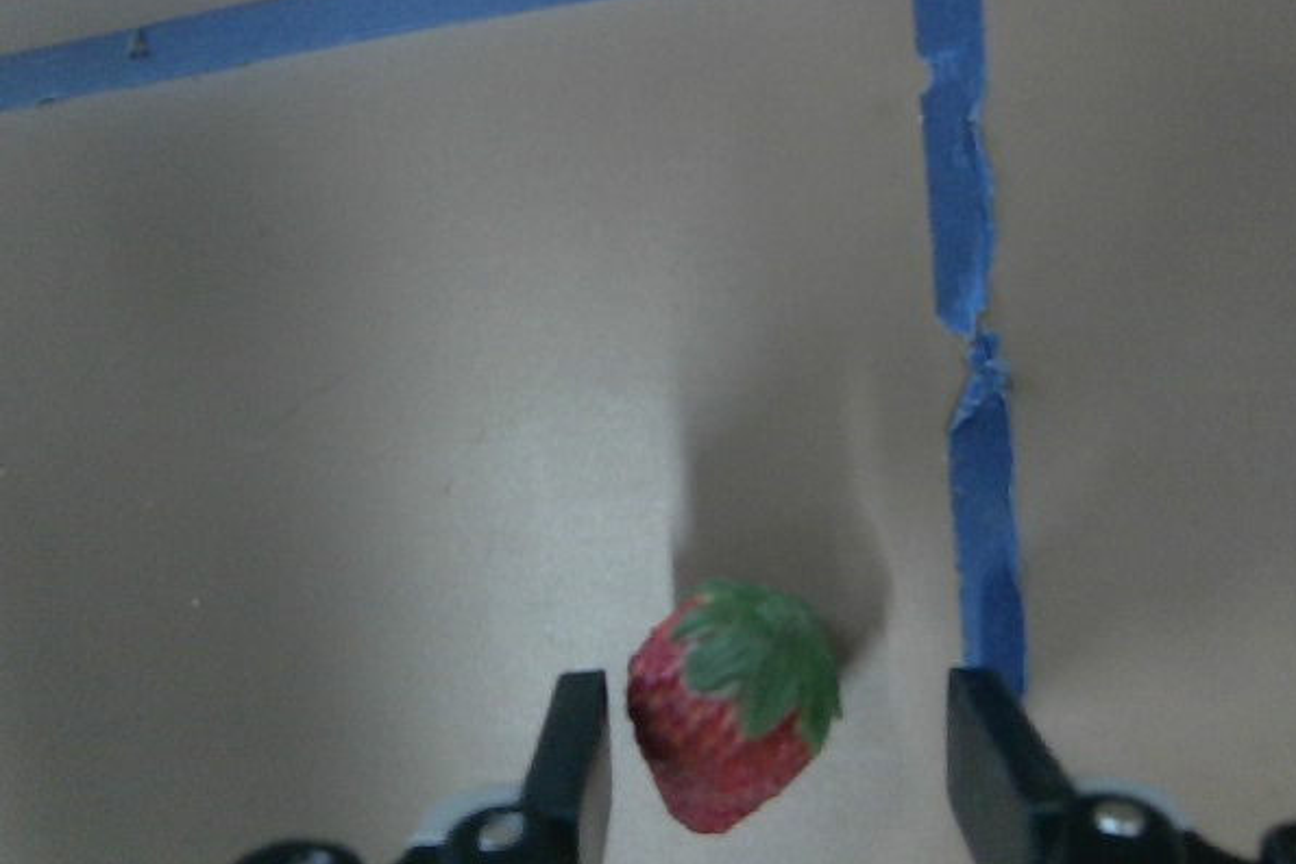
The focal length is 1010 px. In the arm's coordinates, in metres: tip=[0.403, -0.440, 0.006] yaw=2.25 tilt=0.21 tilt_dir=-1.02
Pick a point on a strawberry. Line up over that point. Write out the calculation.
Strawberry: at (737, 730)
Going straight down, the gripper lands at: (777, 726)
Offset right in the picture: about -0.003 m
Offset up in the picture: about 0.008 m
Picture right, in the arm's axes = (cos(yaw), sin(yaw)) = (cos(2.25), sin(2.25)) = (-0.628, 0.778)
Picture up, in the arm's axes = (-sin(yaw), cos(yaw)) = (-0.778, -0.628)
Move = offset right * picture right + offset up * picture up = -0.003 * (-0.628, 0.778) + 0.008 * (-0.778, -0.628) = (-0.004, -0.007) m
Goal = tip + move = (0.403, -0.440) + (-0.004, -0.007) = (0.399, -0.447) m
Distance to move = sqrt((-0.004)^2 + (-0.007)^2) = 0.008 m
Lined up already (within 0.02 m)? 0.008 < 0.02, so yes
